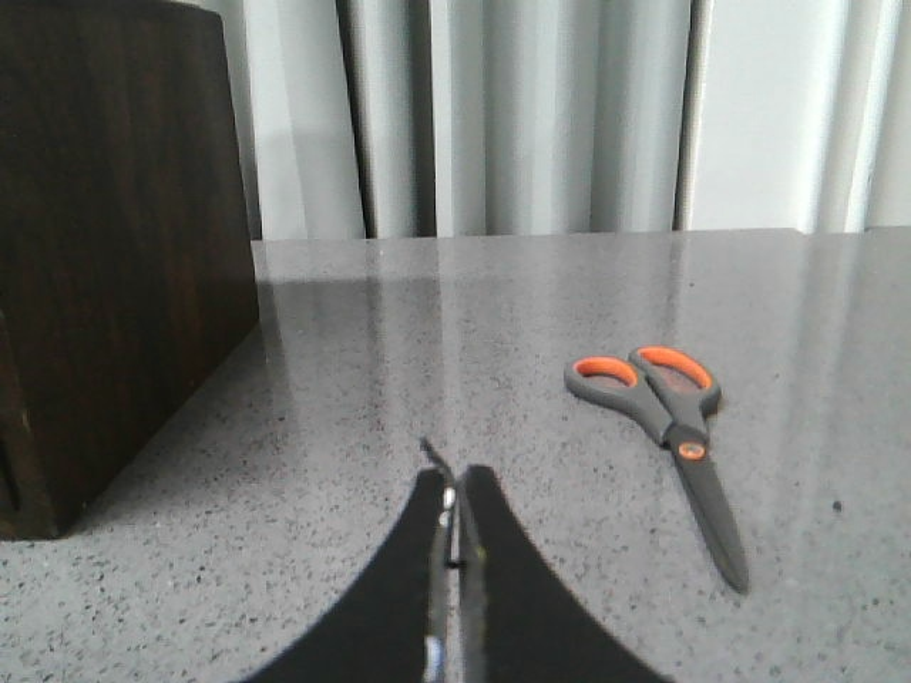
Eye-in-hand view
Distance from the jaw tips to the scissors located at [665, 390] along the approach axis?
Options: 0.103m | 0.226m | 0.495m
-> 0.226m
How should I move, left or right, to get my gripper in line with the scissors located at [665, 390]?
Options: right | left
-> right
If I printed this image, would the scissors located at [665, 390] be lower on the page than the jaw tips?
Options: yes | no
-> no
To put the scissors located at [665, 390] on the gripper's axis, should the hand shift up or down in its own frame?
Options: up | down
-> down
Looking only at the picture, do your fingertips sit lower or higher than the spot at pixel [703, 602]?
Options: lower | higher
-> higher
